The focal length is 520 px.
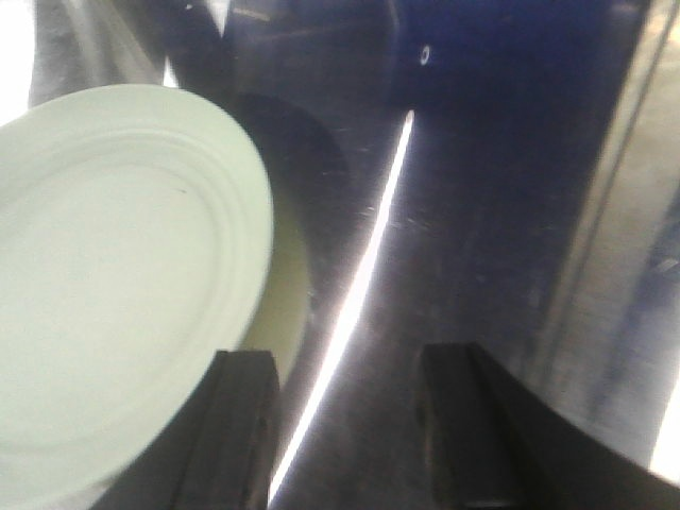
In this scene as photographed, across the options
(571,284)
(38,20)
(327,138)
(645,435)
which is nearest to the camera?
(645,435)

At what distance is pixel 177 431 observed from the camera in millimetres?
83

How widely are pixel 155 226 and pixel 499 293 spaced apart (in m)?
0.17

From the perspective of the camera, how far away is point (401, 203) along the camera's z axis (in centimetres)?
25.2

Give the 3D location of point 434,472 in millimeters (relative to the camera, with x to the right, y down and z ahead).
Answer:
(16, 41, 92)

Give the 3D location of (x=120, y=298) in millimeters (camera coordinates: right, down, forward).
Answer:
(-103, 27, 245)

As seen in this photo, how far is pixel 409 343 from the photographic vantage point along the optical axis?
0.22 m

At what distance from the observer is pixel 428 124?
0.906 feet

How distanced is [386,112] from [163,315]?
15.5cm

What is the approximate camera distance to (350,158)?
270 mm

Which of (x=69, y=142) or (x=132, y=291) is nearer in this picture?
(x=132, y=291)

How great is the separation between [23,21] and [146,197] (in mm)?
238

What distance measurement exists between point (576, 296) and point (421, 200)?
0.08 metres

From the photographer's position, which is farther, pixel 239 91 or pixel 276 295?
pixel 239 91

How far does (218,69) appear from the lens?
0.32 m

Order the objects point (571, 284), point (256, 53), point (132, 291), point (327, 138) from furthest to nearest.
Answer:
1. point (256, 53)
2. point (327, 138)
3. point (132, 291)
4. point (571, 284)

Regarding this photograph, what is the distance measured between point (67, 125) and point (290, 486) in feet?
0.76

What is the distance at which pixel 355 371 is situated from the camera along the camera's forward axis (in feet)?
0.70

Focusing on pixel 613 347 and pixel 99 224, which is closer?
pixel 613 347

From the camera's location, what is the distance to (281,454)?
20.4cm

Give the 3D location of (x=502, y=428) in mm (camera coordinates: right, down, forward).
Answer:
(25, 30, 83)

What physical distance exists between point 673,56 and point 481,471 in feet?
0.91

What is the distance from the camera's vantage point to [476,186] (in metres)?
0.25
